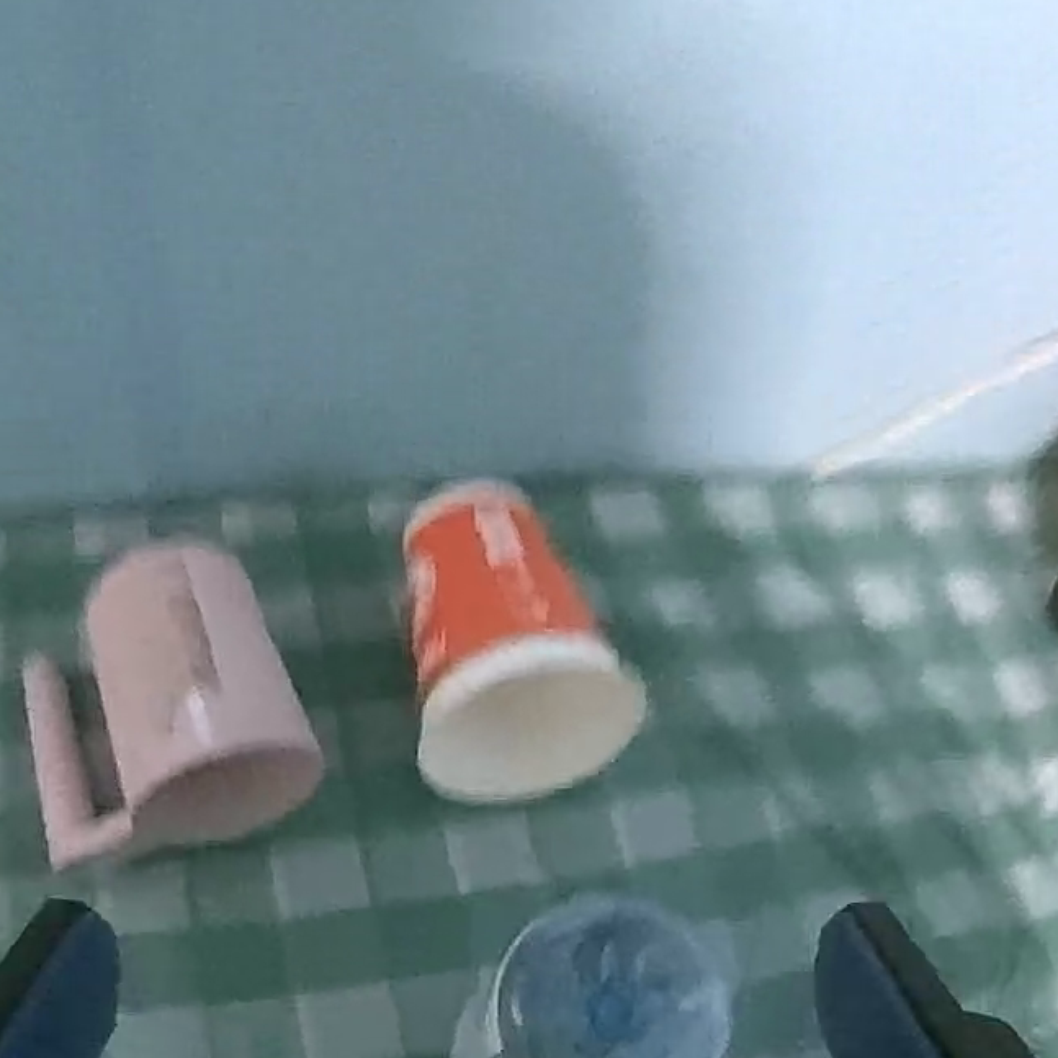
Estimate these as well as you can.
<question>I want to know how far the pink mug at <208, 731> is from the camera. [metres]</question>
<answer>approx. 0.328 metres</answer>
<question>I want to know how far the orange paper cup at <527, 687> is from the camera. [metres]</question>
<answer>approx. 0.361 metres</answer>
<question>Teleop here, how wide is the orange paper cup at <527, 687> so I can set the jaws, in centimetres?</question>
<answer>approx. 7.2 centimetres</answer>
